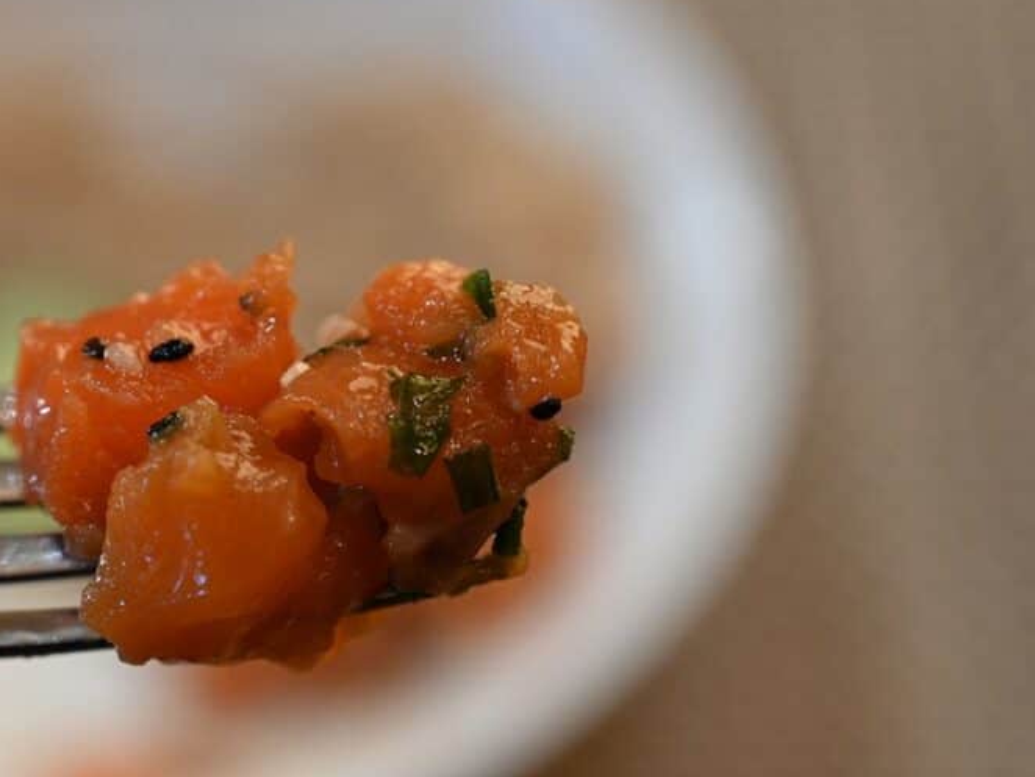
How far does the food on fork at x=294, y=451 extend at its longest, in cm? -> 4.2
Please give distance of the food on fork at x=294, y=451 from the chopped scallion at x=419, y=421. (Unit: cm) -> 1.1
